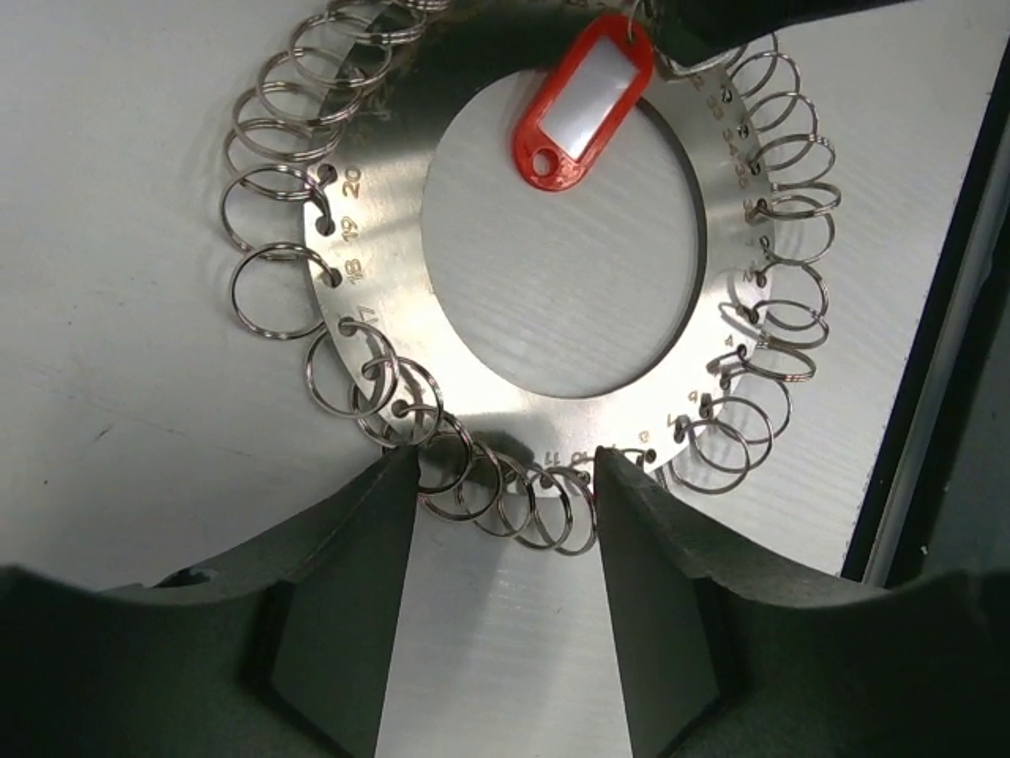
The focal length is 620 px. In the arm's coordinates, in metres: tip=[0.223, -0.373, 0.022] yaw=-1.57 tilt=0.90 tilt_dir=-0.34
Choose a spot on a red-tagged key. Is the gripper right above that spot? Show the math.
Red-tagged key: pixel (587, 95)
Where the gripper would land: (490, 455)
Error right in the picture ≈ 0.023 m
Error up in the picture ≈ 0.090 m
Picture right, in the arm's axes = (cos(yaw), sin(yaw)) = (cos(-1.57), sin(-1.57)) = (0.001, -1.000)
Picture up, in the arm's axes = (-sin(yaw), cos(yaw)) = (1.000, 0.001)
Move = error right * picture right + error up * picture up = 0.023 * (0.001, -1.000) + 0.090 * (1.000, 0.001) = (0.090, -0.023) m
New position = tip + move = (0.223, -0.373) + (0.090, -0.023) = (0.313, -0.396) m
Distance to move = sqrt(0.090^2 + (-0.023)^2) = 0.093 m
Lined up (within 0.02 m)? 0.093 >= 0.02, so no
